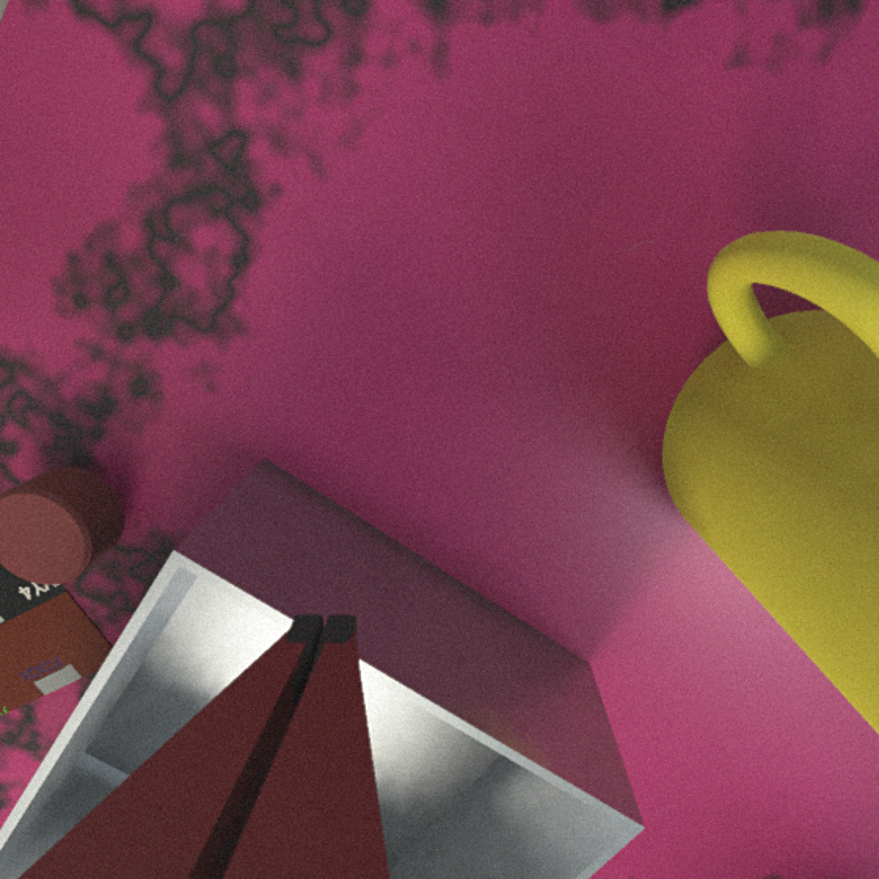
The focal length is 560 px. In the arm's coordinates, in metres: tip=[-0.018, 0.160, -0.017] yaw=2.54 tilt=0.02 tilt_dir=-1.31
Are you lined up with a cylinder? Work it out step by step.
Cylinder: pixel (58, 525)
Where the gripper would land: (379, 487)
Offset right in the picture ~ -0.097 m
Offset up in the picture ~ -0.006 m
Picture right, in the arm's axes = (cos(yaw), sin(yaw)) = (cos(2.54), sin(2.54)) = (-0.824, 0.566)
Picture up, in the arm's axes = (-sin(yaw), cos(yaw)) = (-0.566, -0.824)
Move = offset right * picture right + offset up * picture up = -0.097 * (-0.824, 0.566) + (-0.006) * (-0.566, -0.824) = (0.083, -0.050) m
New position = tip + move = (-0.018, 0.160) + (0.083, -0.050) = (0.065, 0.110) m
Distance to move = sqrt(0.083**2 + (-0.050)**2) = 0.097 m
Lined up (within 0.02 m)? 0.097 >= 0.02, so no
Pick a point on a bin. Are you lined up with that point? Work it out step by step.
Bin: pixel (404, 647)
Where the gripper would land: (379, 487)
Offset right in the picture ~ 0.012 m
Offset up in the picture ~ -0.025 m
Picture right, in the arm's axes = (cos(yaw), sin(yaw)) = (cos(2.54), sin(2.54)) = (-0.824, 0.566)
Picture up, in the arm's axes = (-sin(yaw), cos(yaw)) = (-0.566, -0.824)
Move = offset right * picture right + offset up * picture up = 0.012 * (-0.824, 0.566) + (-0.025) * (-0.566, -0.824) = (0.004, 0.027) m
New position = tip + move = (-0.018, 0.160) + (0.004, 0.027) = (-0.014, 0.187) m
Distance to move = sqrt(0.004**2 + 0.027**2) = 0.027 m
Lined up (within 0.02 m)? 0.027 >= 0.02, so no
